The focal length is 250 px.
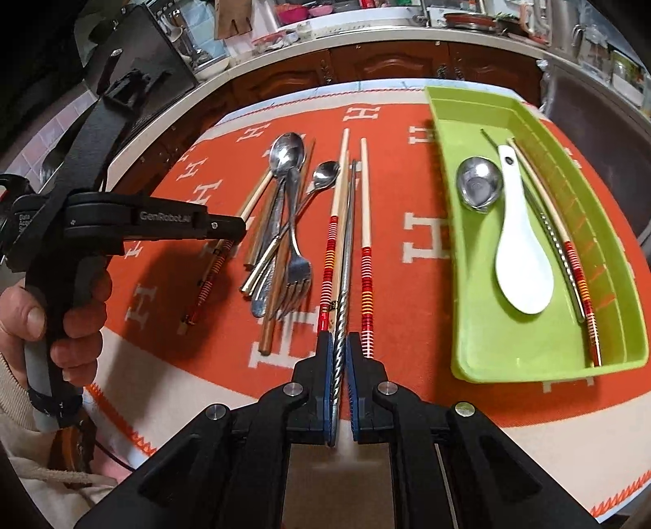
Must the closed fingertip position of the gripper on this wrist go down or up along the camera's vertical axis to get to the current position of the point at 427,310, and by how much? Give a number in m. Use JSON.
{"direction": "up", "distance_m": 0.019}

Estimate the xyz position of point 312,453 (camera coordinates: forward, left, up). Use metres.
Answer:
(0.108, 0.013, -0.092)

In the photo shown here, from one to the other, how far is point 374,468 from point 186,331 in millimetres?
160

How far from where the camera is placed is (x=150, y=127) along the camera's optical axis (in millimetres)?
349

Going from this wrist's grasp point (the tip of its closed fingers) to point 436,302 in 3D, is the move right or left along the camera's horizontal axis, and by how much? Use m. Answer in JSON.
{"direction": "right", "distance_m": 0.057}

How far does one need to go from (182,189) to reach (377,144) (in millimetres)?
272

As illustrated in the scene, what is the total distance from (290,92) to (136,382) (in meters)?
0.873

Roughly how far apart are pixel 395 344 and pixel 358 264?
0.058 metres

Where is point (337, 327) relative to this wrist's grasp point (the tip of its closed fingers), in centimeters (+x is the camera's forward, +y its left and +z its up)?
(0.3, 0.1, 1.1)

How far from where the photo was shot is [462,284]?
0.089m

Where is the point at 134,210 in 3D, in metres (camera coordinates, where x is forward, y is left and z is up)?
(0.081, 0.091, 0.031)

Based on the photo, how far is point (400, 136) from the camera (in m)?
0.233

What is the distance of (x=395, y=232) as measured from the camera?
0.168 metres

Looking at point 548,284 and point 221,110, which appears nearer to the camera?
point 548,284

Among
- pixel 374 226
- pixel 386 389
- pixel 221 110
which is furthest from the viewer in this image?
pixel 221 110

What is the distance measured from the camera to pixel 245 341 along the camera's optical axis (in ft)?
0.494

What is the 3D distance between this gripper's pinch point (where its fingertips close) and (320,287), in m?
0.045

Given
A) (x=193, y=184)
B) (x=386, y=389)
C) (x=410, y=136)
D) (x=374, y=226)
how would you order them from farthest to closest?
(x=193, y=184)
(x=410, y=136)
(x=374, y=226)
(x=386, y=389)

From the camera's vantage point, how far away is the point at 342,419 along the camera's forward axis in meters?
0.115

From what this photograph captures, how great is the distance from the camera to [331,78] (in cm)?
59.9

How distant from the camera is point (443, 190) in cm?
18.0

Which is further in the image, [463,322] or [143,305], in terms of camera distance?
[143,305]

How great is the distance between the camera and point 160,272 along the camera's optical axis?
0.691 ft

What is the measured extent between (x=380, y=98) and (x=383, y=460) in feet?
1.394

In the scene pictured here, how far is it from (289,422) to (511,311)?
0.130m

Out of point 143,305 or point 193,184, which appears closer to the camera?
point 143,305

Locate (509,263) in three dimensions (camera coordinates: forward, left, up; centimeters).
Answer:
(12.3, -10.3, 1.0)
